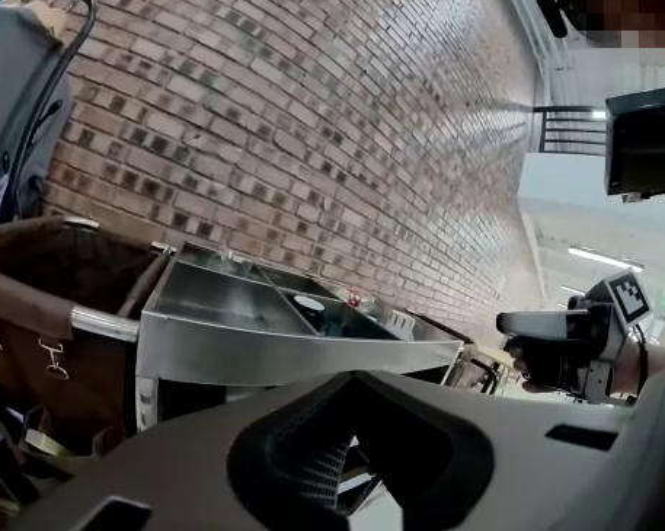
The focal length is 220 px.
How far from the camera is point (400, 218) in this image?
1044mm

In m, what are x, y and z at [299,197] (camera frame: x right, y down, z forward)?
(-0.120, -0.241, 0.755)

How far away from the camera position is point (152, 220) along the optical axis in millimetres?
541

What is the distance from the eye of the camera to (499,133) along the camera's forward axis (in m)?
1.47

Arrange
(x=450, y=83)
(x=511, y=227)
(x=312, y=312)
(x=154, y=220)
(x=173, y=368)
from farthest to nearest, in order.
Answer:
1. (x=511, y=227)
2. (x=450, y=83)
3. (x=154, y=220)
4. (x=312, y=312)
5. (x=173, y=368)

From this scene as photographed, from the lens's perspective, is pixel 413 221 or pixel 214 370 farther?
pixel 413 221

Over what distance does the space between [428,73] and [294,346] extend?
141.6 centimetres

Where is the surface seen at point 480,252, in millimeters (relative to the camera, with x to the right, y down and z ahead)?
(1335, -113, 1724)

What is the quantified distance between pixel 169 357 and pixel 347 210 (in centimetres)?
78.0

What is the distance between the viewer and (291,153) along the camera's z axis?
69.6 centimetres

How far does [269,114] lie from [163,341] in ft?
2.33

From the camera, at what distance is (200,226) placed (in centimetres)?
61.9

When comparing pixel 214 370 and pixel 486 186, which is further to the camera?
pixel 486 186

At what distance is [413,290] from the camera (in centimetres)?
126.8

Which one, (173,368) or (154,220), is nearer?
(173,368)

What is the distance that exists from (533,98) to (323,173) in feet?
12.30

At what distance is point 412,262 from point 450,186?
0.56 metres

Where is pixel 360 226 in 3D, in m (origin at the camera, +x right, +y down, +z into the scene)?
(0.117, -0.170, 0.927)

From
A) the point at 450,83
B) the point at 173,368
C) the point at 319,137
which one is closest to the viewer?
the point at 173,368

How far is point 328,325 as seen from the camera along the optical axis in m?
0.55

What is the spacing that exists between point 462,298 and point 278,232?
66.93 inches

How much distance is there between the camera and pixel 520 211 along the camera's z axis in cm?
224.0

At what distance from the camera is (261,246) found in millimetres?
735
